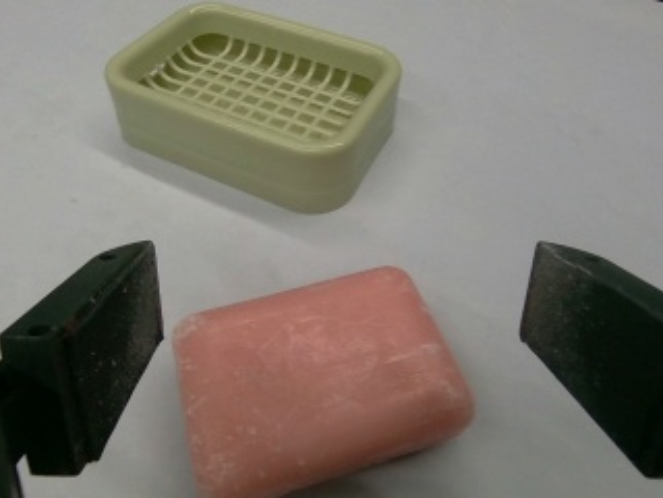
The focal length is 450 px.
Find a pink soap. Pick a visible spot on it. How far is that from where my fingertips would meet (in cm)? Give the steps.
Where the fingertips would meet: at (339, 275), depth: about 11.2 cm
Pink soap: at (322, 378), depth: about 12.2 cm
Ahead = object depth - fingertip depth = 12.2 - 11.2 = 1.0 cm
Right of the fingertips: about -0.4 cm
Down from the fingertips: about 2.9 cm
Straight-line distance = sqrt(ahead^2 + right^2 + down^2) = sqrt(1.0^2 + (-0.4)^2 + 2.9^2) = 3.1 cm
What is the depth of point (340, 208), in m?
0.194
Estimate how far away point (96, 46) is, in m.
0.267
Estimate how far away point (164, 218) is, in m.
0.189
